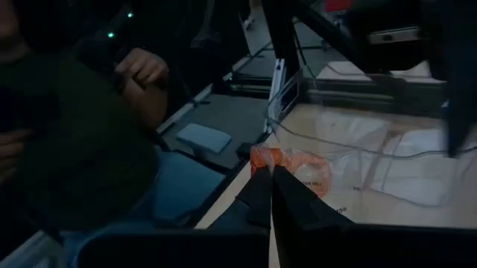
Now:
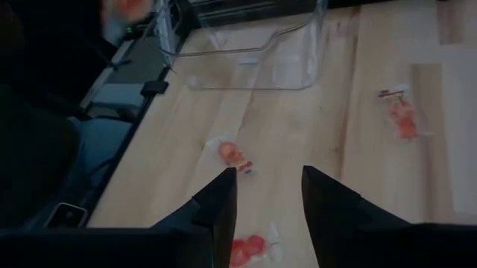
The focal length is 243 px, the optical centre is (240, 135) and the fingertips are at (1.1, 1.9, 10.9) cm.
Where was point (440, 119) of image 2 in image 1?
out of view
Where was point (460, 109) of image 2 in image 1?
out of view
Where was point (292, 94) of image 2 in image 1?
[417, 208]
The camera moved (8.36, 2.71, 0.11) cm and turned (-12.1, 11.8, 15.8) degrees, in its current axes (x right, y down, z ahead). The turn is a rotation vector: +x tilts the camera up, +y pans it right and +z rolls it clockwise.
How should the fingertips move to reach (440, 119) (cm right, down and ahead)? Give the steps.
Same point in image 1: out of view, so can't triangulate
Depth by eye ≈ 25.0 cm
Right of the camera ≈ 20.8 cm
Down from the camera ≈ -1.7 cm
From the fingertips = (right, down, depth) − fingertips = (20.8, -1.7, 25.0) − (1.1, 1.9, 10.9) = (19.7, -3.6, 14.1) cm
Would the fingertips close on that exact spot? no
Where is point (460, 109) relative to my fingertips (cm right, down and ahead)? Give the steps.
Same point in image 1: out of view, so can't triangulate
Depth by eye ≈ 24.8 cm
Right of the camera ≈ 22.7 cm
Down from the camera ≈ -2.6 cm
From the fingertips = (right, down, depth) − fingertips = (22.7, -2.6, 24.8) − (1.1, 1.9, 10.9) = (21.6, -4.5, 13.9) cm
Would the fingertips close on that exact spot? no
